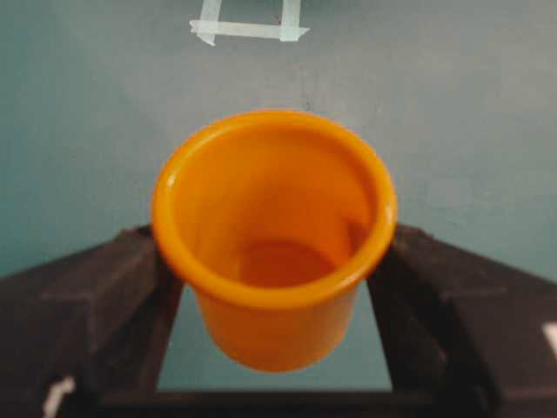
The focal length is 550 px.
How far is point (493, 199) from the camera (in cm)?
30.3
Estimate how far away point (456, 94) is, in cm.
34.0
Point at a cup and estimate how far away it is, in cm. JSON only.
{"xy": [274, 236], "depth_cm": 16.5}
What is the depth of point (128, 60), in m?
0.35
